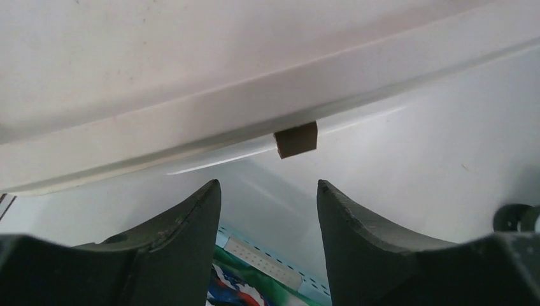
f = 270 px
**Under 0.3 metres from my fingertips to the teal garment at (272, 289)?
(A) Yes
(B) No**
(A) Yes

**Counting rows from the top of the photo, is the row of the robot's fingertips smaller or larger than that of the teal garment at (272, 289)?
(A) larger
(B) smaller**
(B) smaller

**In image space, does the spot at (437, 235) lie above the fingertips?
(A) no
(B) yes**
(A) no

